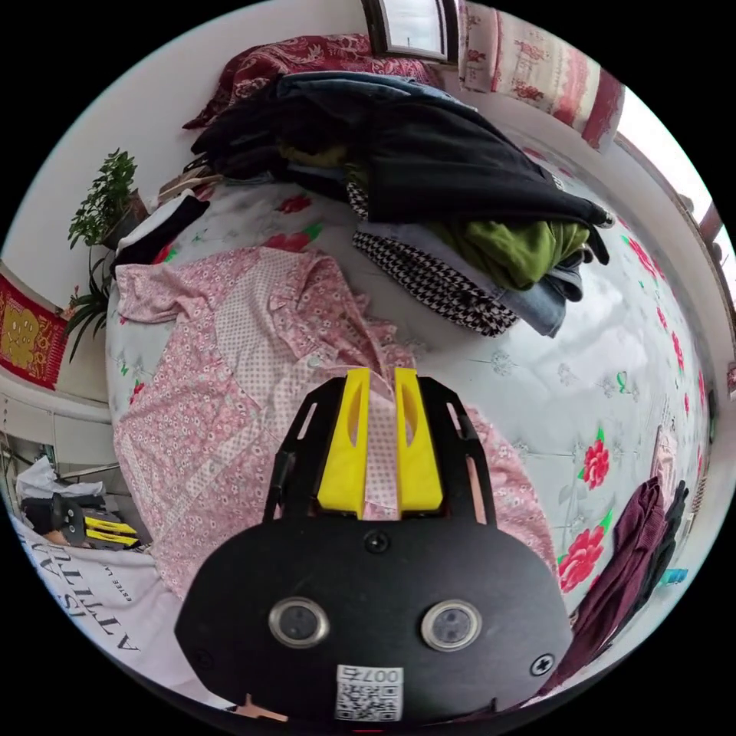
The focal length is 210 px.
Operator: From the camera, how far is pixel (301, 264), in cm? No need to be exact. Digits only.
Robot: 26
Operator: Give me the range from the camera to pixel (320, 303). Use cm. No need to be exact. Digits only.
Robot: 25
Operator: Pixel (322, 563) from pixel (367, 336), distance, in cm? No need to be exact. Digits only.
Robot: 21
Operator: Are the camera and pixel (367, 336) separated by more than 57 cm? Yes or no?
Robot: no
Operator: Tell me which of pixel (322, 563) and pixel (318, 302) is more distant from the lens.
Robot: pixel (318, 302)
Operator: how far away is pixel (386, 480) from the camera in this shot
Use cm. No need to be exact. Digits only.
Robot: 19
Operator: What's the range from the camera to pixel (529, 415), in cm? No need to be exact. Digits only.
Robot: 21
